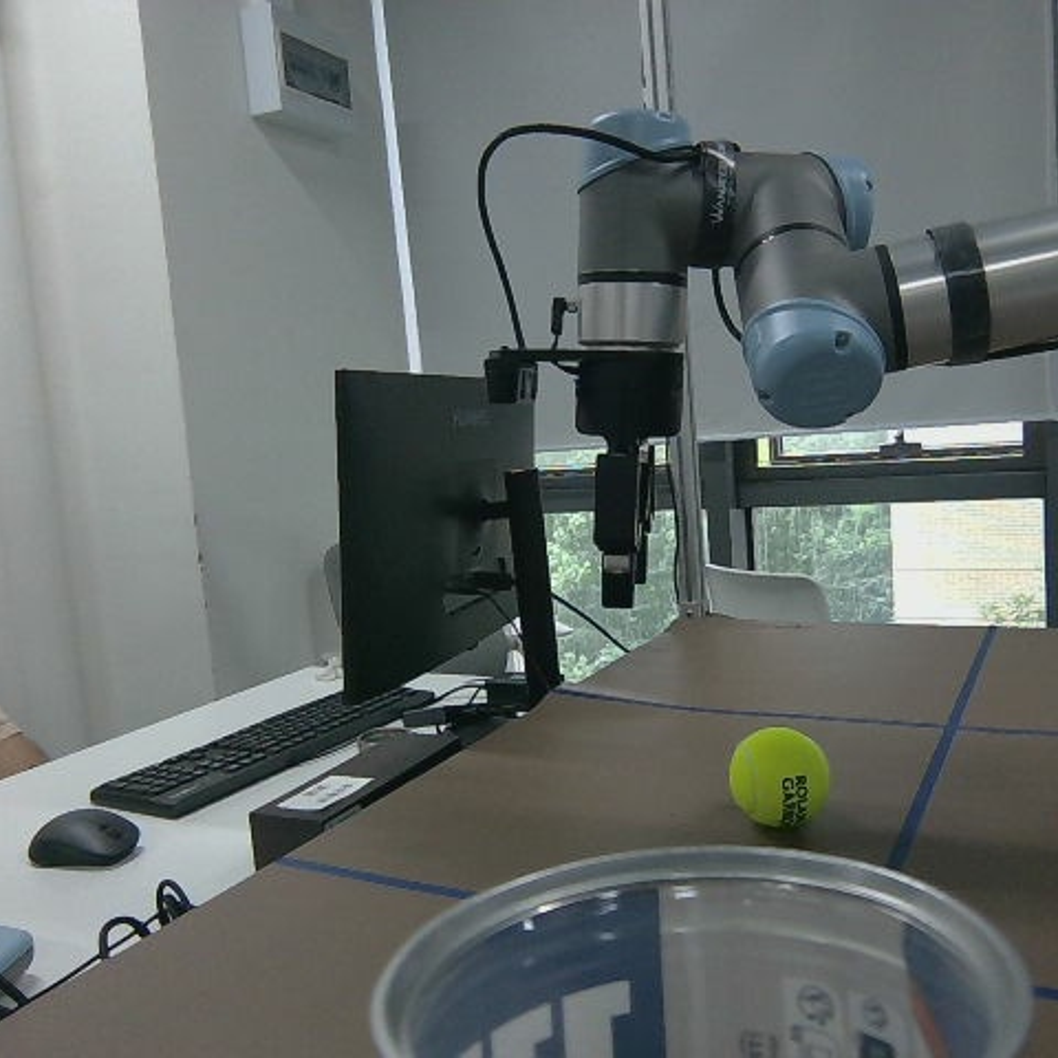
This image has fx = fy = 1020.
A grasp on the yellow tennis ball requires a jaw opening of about 6.7 centimeters.
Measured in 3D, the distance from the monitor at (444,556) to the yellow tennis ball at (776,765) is 54.8 centimeters.
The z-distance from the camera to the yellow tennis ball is 68.9 centimeters.
